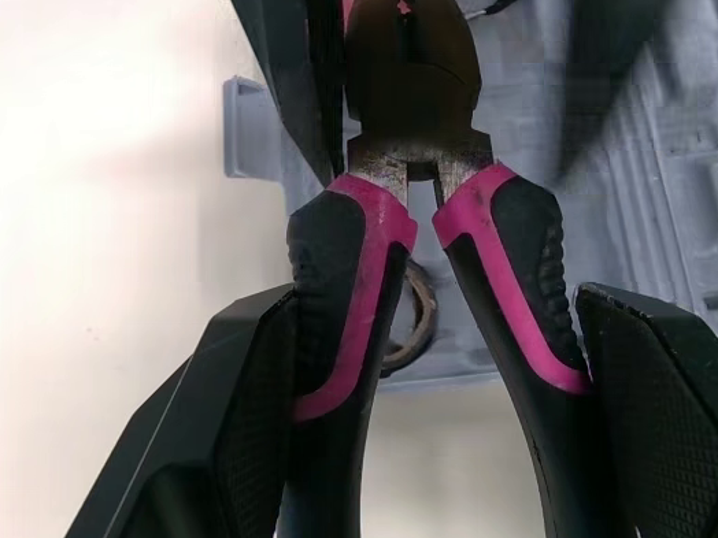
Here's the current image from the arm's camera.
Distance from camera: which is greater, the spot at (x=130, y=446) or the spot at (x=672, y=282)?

The spot at (x=672, y=282).

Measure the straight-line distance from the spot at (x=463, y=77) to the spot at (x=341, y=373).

6.3 cm.

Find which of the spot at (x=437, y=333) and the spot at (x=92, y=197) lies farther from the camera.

The spot at (x=92, y=197).

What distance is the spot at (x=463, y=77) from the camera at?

10.5 cm.

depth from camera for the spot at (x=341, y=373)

8.2 cm.

